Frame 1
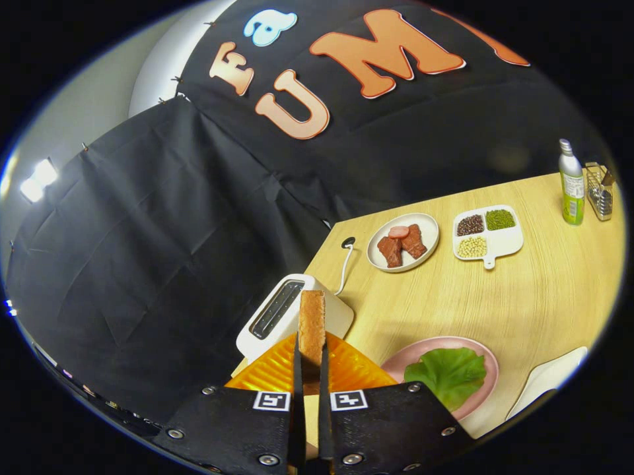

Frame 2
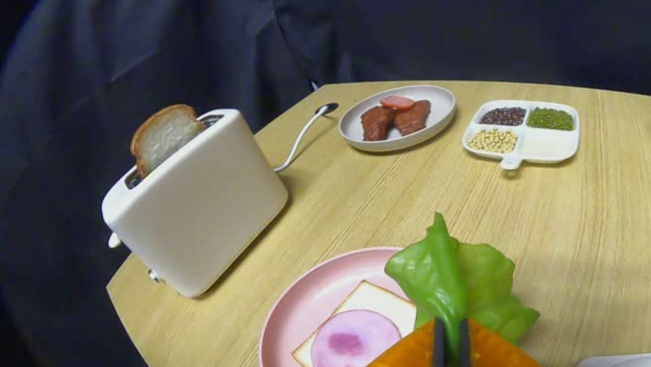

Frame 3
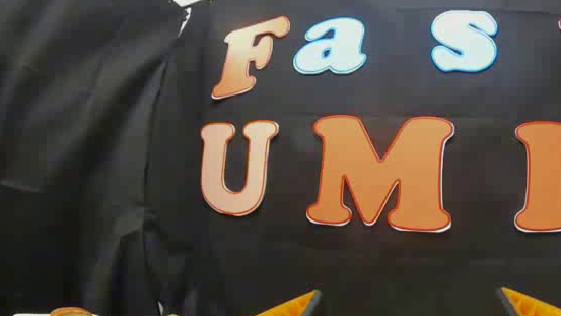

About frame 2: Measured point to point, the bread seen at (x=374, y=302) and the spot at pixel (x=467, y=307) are 12.4 cm apart.
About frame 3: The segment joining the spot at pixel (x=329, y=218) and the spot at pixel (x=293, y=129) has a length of 30.7 cm.
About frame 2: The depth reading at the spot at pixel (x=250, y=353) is 30.9 cm.
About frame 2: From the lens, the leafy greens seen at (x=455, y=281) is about 13.3 cm away.
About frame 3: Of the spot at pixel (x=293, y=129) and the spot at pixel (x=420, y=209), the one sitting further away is the spot at pixel (x=293, y=129).
